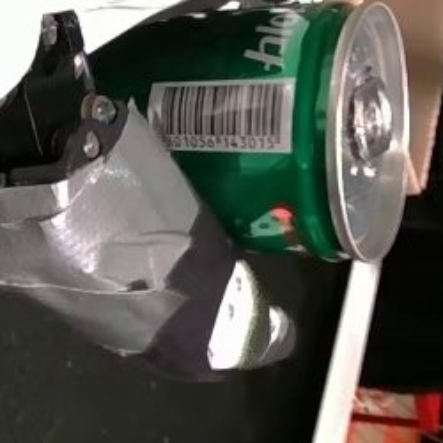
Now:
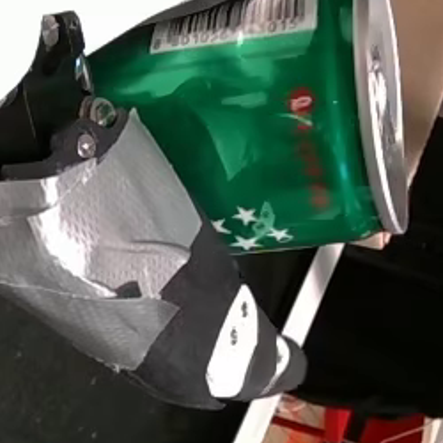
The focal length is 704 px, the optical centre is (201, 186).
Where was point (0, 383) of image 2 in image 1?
[56, 396]
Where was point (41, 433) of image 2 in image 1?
out of view
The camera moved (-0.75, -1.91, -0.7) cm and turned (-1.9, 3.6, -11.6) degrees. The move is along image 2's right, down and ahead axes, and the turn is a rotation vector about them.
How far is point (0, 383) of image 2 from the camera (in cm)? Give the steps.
Match in image 1: (56, 396)
Lens distortion: small
With the camera's turn undone = (56, 396) rotated by (1.9, -3.6, 11.6) degrees = (-27, 336)
Disparity in y = 336 - 383 = -47 px
Pixels from centre = 336 - 186 = 150 px
Depth = (focal length * move down - pixels from centre * move ahead) / disparity = (704 * (-1.91) - 150 * (-0.7)) / (-47) = (-1344.64 - (-105)) / (-47) = -1239.64 / (-47) = 26.4 cm
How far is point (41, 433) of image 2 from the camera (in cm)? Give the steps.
Match in image 1: out of view, so can't triangulate
Depth ≈ 29.5 cm
